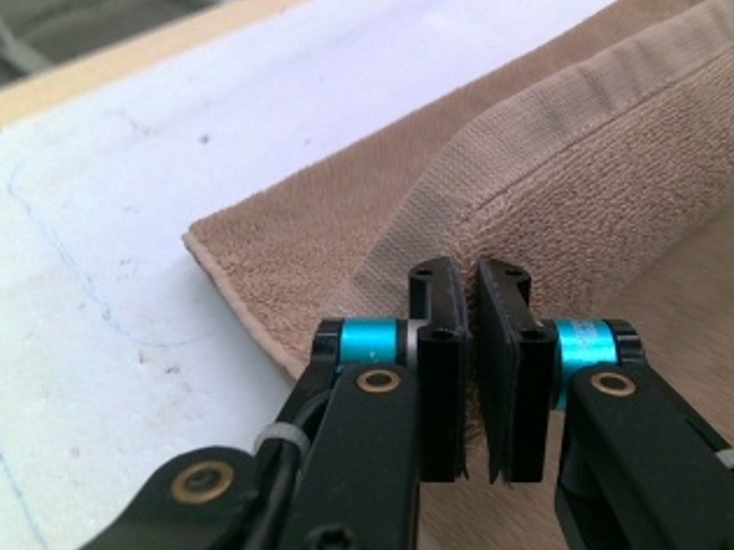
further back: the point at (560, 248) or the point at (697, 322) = point at (697, 322)
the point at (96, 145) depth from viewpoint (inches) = 11.7
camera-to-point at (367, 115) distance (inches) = 11.8
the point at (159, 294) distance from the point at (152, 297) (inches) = 0.1
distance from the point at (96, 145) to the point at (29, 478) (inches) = 7.3
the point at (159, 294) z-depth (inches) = 9.1
